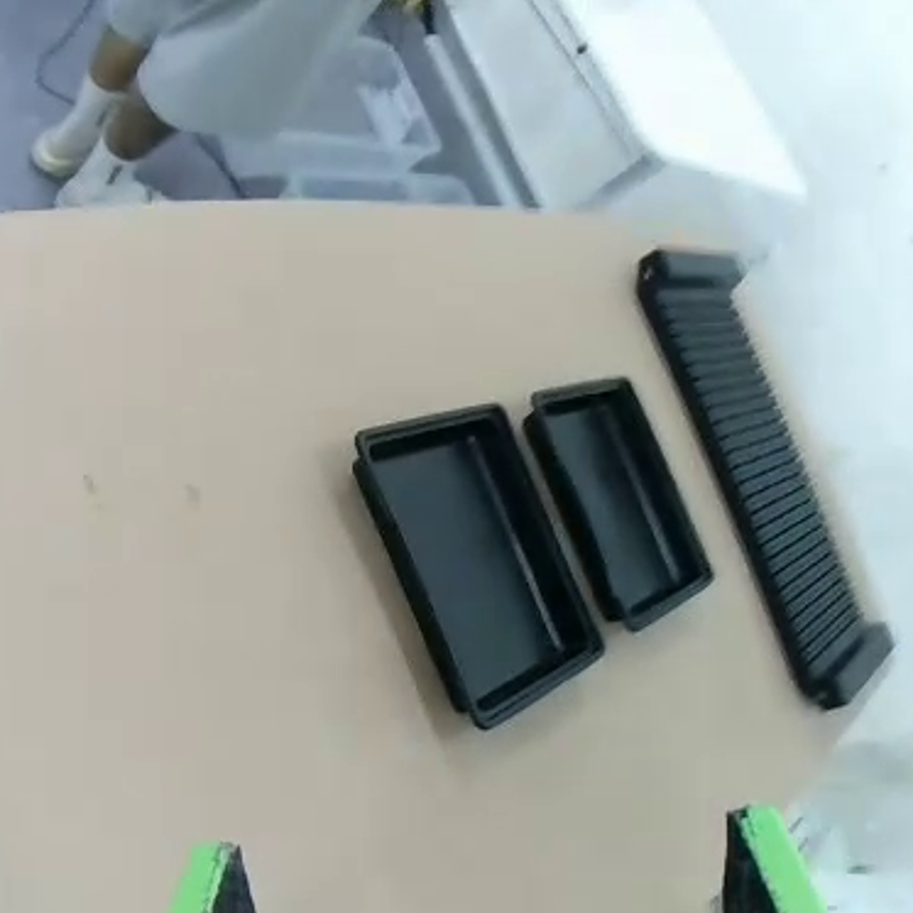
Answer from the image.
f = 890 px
In the real world, the longest dimension of the tray located at (446, 483) is about 7.4 inches.
Looking through the camera, the tray located at (446, 483) is about 22.5 inches away.
